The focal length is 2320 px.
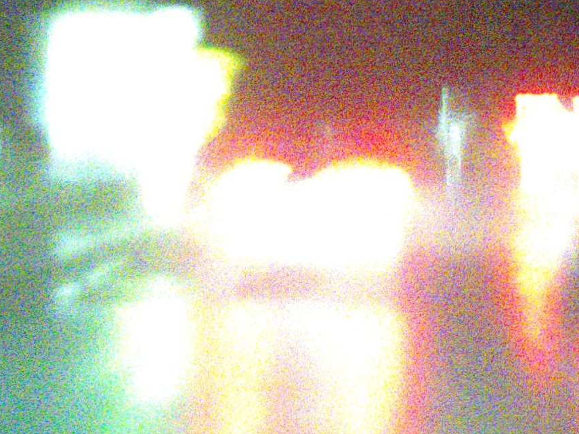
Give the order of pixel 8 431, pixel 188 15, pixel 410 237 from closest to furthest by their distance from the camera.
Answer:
pixel 8 431 < pixel 410 237 < pixel 188 15

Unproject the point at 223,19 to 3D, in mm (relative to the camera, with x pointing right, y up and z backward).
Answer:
(-1192, 3545, -41971)

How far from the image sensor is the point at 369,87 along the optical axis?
42.0 metres

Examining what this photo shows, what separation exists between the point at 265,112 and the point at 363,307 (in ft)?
69.6

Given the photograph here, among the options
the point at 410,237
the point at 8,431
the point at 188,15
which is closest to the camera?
the point at 8,431

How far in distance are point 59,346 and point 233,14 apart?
6755mm

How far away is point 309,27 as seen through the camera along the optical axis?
42044 mm

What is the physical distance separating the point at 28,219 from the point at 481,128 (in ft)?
68.1

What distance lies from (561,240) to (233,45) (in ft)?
31.2

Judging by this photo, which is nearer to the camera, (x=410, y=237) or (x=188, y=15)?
(x=410, y=237)

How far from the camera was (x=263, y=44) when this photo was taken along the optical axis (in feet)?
138

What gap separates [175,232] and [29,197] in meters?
2.72

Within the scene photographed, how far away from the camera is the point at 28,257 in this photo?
41.9 metres

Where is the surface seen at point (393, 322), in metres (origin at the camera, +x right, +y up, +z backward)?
(0.94, -0.95, -21.07)

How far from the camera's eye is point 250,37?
42.1 metres

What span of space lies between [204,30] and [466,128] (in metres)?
19.3

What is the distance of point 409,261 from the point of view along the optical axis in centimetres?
2108

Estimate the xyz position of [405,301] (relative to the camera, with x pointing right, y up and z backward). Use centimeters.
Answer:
(105, -76, -2098)

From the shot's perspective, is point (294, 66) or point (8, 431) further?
point (294, 66)

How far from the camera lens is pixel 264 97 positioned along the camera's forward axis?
42142 millimetres

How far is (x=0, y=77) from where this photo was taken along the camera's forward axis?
137ft

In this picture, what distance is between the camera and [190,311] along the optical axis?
1667 inches

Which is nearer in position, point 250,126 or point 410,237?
point 410,237
